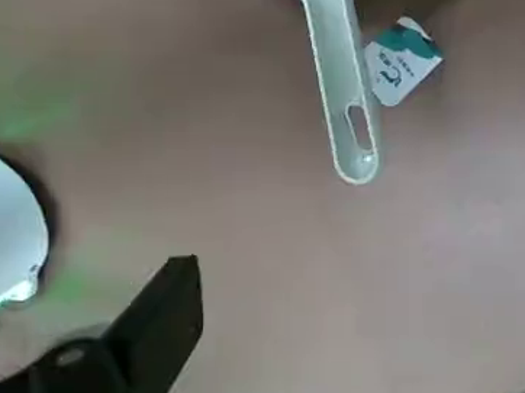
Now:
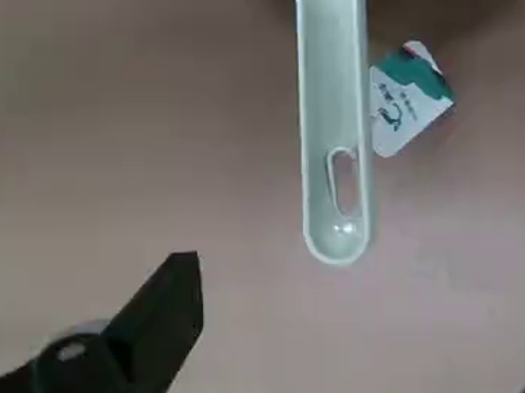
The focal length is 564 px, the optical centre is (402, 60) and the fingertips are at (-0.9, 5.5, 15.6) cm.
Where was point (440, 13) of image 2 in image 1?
out of view
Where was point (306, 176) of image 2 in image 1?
[331, 125]
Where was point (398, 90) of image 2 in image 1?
[395, 56]
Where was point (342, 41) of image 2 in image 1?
[339, 27]
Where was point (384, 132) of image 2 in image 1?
[387, 89]
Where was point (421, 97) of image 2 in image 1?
[415, 59]
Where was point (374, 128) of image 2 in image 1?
[378, 86]
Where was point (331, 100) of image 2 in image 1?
[339, 70]
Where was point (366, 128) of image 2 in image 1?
[366, 86]
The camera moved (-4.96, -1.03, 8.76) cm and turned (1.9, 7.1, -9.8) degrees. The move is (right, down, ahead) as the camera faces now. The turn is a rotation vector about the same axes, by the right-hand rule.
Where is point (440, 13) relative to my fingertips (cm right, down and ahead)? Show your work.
Match in image 1: out of view, so can't triangulate
Estimated depth ≈ 30.3 cm
Right of the camera = (x - centre x) · depth / focal length = (440 - 402) · 30.3 / 564 = 2.0 cm
Down from the camera = (y - centre y) · depth / focal length = (13 - 60) · 30.3 / 564 = -2.5 cm
From the fingertips = (right, down, depth) - fingertips = (2.0, -2.5, 30.3) - (-0.9, 5.5, 15.6) = (2.9, -8.0, 14.7) cm
Would the fingertips close on that exact spot? no
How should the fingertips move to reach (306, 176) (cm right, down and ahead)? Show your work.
Match in image 1: (331, 125)
Lens distortion: small
Without the rotation = (331, 125) rotated by (-1.9, -7.1, 9.8) degrees = (246, 126)
Parallax in x = 246 - 306 = -60 px
Pixels from centre = 246 - 402 = -156 px
Depth = (focal length · move right - pixels from centre · move ahead) / parallax = (564 · (-4.96) - (-156) · 8.76) / (-60) = (-2797.44 - (-1366.56)) / (-60) = -1430.88 / (-60) = 23.8 cm
Right of the camera = (x - centre x) · depth / focal length = (306 - 402) · 23.8 / 564 = -4.1 cm
Down from the camera = (y - centre y) · depth / focal length = (176 - 60) · 23.8 / 564 = 4.9 cm
From the fingertips = (right, down, depth) - fingertips = (-4.1, 4.9, 23.8) - (-0.9, 5.5, 15.6) = (-3.2, -0.6, 8.2) cm
Would the fingertips close on that exact spot? no
